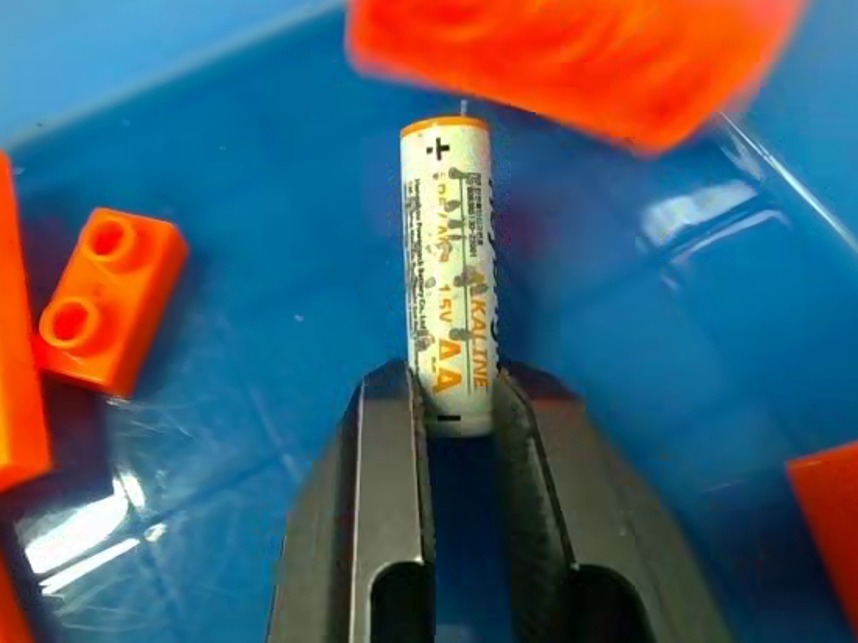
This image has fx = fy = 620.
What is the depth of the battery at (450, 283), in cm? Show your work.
True size ≈ 5.2 cm
Opposite edges: (444, 115), (456, 436)
Apparent size = √((456 − 444)² + (436 − 115)²) = 321 px
Depth = focal length × true size ÷ apparent size = 620 × 5.2 ÷ 321 = 10.0 cm
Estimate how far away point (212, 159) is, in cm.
12.8
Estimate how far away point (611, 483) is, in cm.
6.8
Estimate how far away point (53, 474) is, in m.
0.109
